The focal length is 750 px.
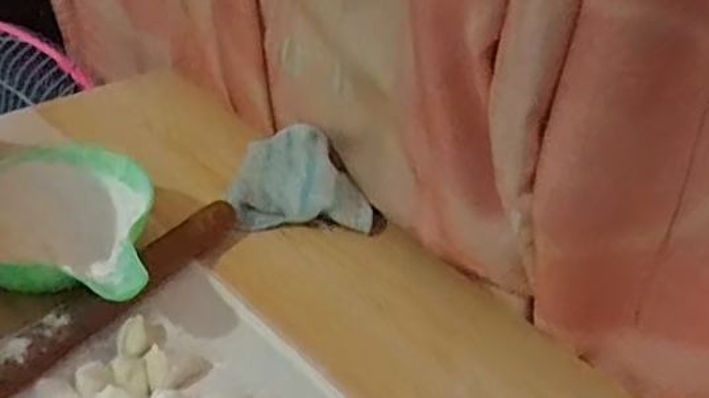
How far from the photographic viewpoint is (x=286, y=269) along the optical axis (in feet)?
1.99

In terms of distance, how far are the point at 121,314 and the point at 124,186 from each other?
4.28 inches

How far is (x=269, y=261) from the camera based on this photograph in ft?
2.00

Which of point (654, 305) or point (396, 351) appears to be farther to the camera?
point (396, 351)

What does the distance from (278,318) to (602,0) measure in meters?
0.32

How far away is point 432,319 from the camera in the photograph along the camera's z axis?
0.58 m

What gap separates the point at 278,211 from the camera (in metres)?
0.65

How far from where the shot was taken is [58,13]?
96.0cm

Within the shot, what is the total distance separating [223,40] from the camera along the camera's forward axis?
739 mm

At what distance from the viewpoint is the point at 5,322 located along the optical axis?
1.744 ft

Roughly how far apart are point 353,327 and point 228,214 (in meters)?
0.15

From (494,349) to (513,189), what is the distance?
0.467ft

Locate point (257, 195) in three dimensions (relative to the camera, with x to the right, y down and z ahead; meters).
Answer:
(-0.086, -0.003, 0.660)

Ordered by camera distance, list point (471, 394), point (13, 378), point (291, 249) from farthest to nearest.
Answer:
point (291, 249) > point (471, 394) > point (13, 378)

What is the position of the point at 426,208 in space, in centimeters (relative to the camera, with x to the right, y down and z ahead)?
(5.6, 0.8, 58.1)

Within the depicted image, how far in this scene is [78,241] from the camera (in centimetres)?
55.5

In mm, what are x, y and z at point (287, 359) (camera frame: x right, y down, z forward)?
(-47, 112, 525)

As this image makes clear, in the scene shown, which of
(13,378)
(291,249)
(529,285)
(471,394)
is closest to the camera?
(13,378)

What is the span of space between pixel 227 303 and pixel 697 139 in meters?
0.35

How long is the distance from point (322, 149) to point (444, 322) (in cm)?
18.8

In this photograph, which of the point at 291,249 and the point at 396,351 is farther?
the point at 291,249

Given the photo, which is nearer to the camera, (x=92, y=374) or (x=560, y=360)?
(x=92, y=374)

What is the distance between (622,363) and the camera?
0.54 metres
